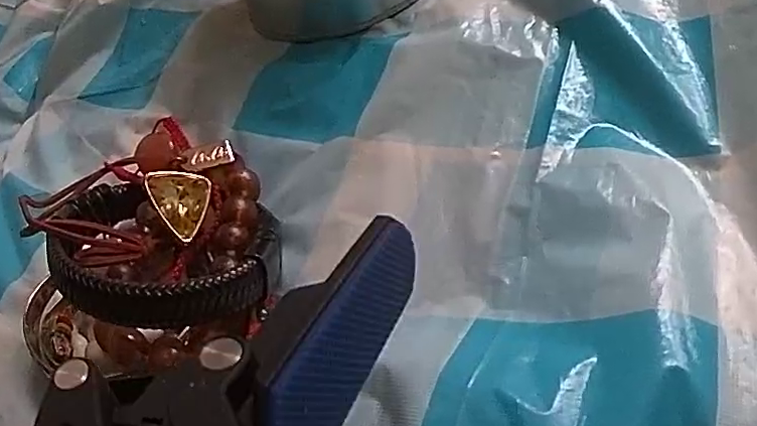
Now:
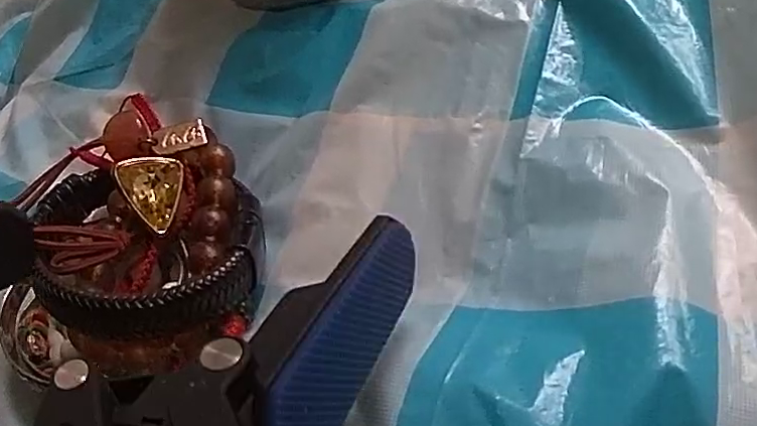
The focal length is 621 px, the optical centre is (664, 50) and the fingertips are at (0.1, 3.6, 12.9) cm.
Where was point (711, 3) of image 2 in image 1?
[713, 42]
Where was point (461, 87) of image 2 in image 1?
[479, 120]
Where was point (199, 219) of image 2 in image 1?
[222, 234]
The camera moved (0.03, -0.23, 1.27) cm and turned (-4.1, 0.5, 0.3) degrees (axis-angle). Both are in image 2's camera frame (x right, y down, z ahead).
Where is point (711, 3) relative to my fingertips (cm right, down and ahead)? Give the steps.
Match in image 1: (713, 42)
Lens distortion: small
Without the rotation = (713, 42) rotated by (4.1, -0.5, -0.3) degrees = (708, -3)
Disparity in y = -3 - 3 = -6 px, too small to triangulate
Depth ~ 17.8 cm
Right of the camera = (x - centre x) * depth / focal length = (711 - 664) * 17.8 / 621 = 1.3 cm
Down from the camera = (y - centre y) * depth / focal length = (3 - 50) * 17.8 / 621 = -1.3 cm
From the fingertips = (right, down, depth) - fingertips = (1.3, -1.3, 17.8) - (0.1, 3.6, 12.9) = (1.2, -4.9, 4.9) cm
Between the fingers? no
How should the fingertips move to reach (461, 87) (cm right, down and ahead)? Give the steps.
Match in image 1: (479, 120)
Lens distortion: too large to triangulate
Depth ~ 16.5 cm
Right of the camera ~ -5.6 cm
Down from the camera ~ 1.0 cm
From the fingertips = (right, down, depth) - fingertips = (-5.6, 1.0, 16.5) - (0.1, 3.6, 12.9) = (-5.7, -2.6, 3.6) cm
Between the fingers? no
